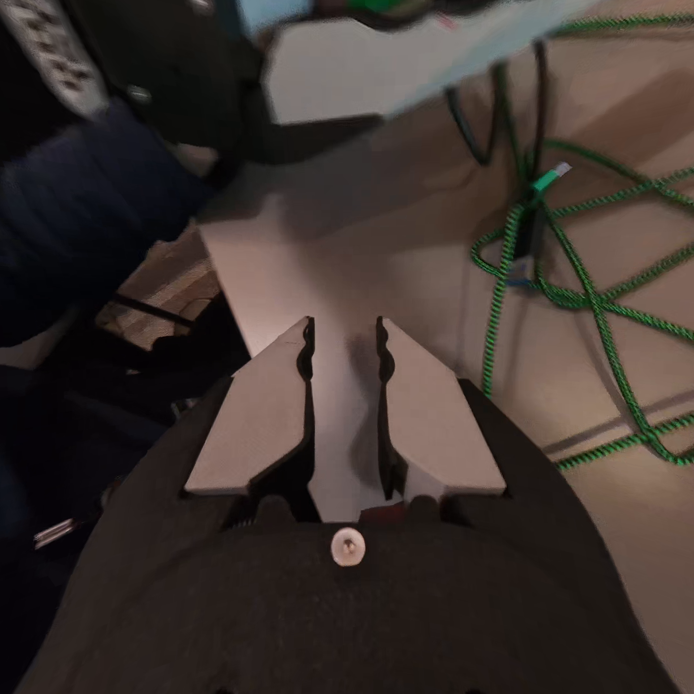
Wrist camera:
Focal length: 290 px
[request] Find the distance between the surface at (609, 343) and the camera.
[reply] about 13.3 centimeters
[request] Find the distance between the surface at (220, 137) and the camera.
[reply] about 11.8 centimeters
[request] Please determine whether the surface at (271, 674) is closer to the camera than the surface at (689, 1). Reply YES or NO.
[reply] YES
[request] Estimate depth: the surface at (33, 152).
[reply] about 20.3 centimeters
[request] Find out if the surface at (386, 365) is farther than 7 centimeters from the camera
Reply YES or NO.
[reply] YES
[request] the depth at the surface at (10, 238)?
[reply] about 22.2 centimeters
